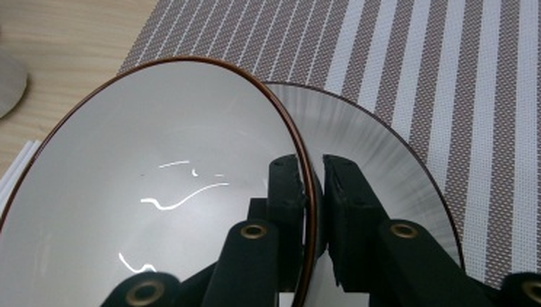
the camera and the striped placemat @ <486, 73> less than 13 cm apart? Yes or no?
No.
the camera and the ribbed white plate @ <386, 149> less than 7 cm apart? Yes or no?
No.
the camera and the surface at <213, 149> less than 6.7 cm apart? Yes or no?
No.
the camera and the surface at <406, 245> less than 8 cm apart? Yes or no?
Yes.
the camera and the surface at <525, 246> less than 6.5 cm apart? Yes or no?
No.
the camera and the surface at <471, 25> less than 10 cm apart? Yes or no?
No.
